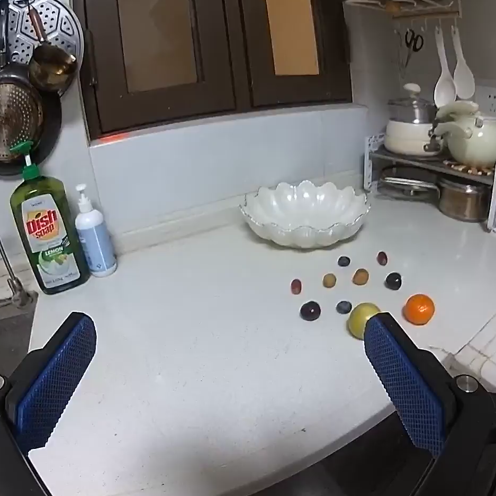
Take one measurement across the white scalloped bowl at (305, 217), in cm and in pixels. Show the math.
Actual size ~ 27.2 cm
Edges: (243, 214), (364, 214)
Size in the image = 364 - 243 = 121 px
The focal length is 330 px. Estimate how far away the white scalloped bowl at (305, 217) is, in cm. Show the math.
Depth = focal length * actual size / size in the image = 330 * 27.2 / 121 = 74.2 cm
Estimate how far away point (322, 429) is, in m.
0.28
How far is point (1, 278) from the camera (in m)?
0.60
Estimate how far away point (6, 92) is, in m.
0.47
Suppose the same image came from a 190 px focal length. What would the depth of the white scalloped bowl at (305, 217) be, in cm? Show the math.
Depth = focal length * actual size / size in the image = 190 * 27.2 / 121 = 42.7 cm
